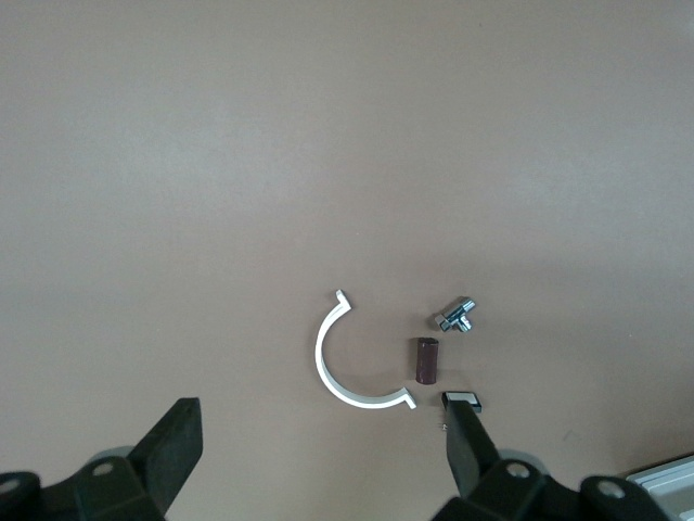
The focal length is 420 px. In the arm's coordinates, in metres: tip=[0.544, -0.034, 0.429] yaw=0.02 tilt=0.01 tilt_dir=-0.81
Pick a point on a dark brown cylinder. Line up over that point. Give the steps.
Dark brown cylinder: pixel (427, 346)
Going straight down, the gripper lands at: (340, 279)
Error right in the picture ≈ 0.119 m
Error up in the picture ≈ -0.093 m
Picture right, in the arm's axes = (cos(yaw), sin(yaw)) = (cos(0.02), sin(0.02)) = (1.000, 0.020)
Picture up, in the arm's axes = (-sin(yaw), cos(yaw)) = (-0.020, 1.000)
Move = error right × picture right + error up × picture up = 0.119 × (1.000, 0.020) + (-0.093) × (-0.020, 1.000) = (0.121, -0.091) m
Target = tip + move = (0.544, -0.034) + (0.121, -0.091) = (0.665, -0.125) m
Length of the move = √(0.121² + (-0.091)²) = 0.151 m
Lined up already (within 0.02 m)? 0.151 ≥ 0.02, so no
